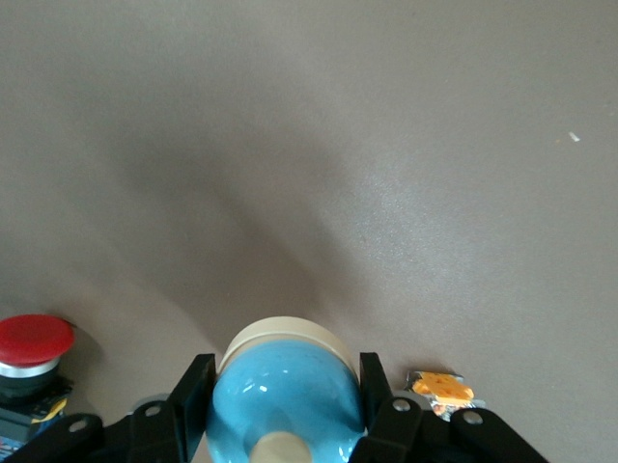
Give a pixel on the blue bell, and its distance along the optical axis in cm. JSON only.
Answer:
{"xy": [286, 391], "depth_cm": 12.4}

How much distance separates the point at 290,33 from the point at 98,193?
129mm

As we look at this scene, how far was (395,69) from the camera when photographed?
0.18m

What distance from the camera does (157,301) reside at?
0.20m

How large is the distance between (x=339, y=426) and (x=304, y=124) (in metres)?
0.14

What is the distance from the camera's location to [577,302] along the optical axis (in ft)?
0.66

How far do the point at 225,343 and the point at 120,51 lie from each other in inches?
6.36

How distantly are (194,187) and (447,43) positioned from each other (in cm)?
14.6

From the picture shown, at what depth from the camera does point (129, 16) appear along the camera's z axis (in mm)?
182

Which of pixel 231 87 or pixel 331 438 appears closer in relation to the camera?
pixel 331 438

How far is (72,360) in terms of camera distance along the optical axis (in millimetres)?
211

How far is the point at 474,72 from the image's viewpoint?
0.18 metres

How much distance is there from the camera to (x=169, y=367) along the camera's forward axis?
21.1cm

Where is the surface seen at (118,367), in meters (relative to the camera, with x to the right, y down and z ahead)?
(-0.110, 0.076, 0.211)

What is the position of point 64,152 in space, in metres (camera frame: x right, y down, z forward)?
(-0.129, -0.042, 0.193)

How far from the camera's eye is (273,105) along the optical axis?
0.617 ft

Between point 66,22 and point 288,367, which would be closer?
point 288,367
